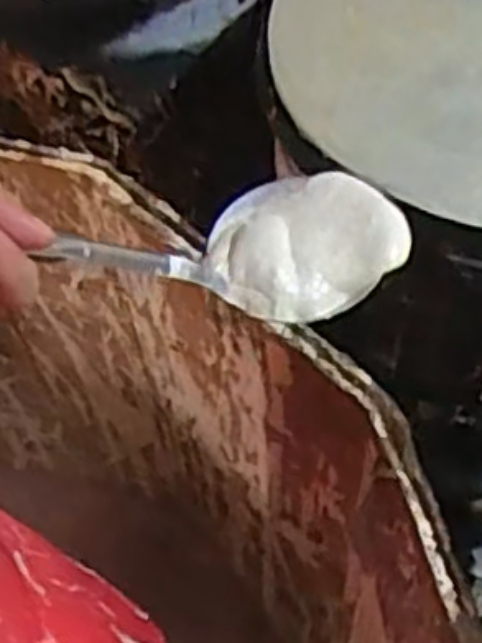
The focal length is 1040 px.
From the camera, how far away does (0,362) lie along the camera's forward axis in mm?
1228

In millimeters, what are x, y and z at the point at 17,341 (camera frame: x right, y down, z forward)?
(-255, 24, 1181)

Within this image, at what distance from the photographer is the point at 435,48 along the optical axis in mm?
780

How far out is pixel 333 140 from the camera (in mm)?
751

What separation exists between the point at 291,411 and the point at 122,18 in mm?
362

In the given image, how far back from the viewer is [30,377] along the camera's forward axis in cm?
125.5

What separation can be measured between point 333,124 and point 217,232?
211 mm

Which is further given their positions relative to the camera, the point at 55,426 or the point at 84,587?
the point at 55,426

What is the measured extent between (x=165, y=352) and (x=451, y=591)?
18.01 inches

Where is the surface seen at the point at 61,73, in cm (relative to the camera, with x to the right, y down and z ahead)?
(-16.2, -22.1, 95.6)

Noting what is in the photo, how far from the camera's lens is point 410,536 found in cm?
69.4

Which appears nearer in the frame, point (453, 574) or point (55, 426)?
point (453, 574)

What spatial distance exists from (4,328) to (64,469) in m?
0.369

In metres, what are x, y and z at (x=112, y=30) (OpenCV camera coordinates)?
(-0.110, -0.246, 0.910)

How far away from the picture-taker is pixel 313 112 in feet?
2.502

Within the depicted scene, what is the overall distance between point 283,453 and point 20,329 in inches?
15.06

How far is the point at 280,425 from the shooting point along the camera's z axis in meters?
0.882

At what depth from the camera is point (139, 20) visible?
0.909 metres

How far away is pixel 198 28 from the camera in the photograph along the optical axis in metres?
0.954

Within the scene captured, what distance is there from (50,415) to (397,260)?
88.3 cm
